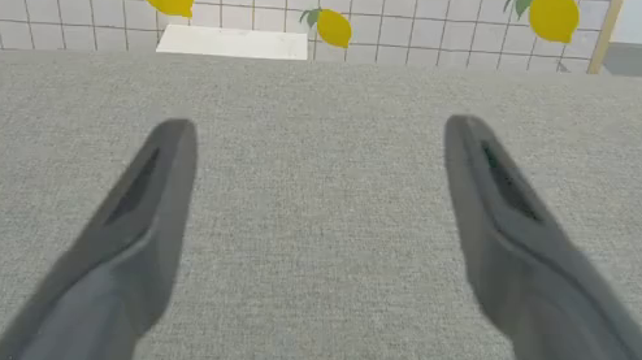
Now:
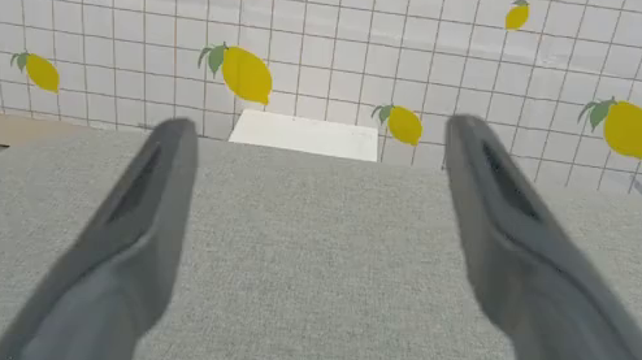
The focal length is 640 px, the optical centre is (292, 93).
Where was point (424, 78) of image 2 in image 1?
out of view
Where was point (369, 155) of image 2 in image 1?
[300, 60]
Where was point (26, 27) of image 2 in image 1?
out of view
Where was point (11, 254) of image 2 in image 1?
out of view
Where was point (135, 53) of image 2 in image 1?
out of view
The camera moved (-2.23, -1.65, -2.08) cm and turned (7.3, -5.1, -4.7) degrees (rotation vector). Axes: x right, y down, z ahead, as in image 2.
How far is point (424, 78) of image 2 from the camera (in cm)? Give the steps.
Same point in image 1: out of view, so can't triangulate
Estimated depth ≈ 97.1 cm
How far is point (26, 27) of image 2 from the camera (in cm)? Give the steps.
Same point in image 1: out of view, so can't triangulate
Estimated depth ≈ 102.2 cm
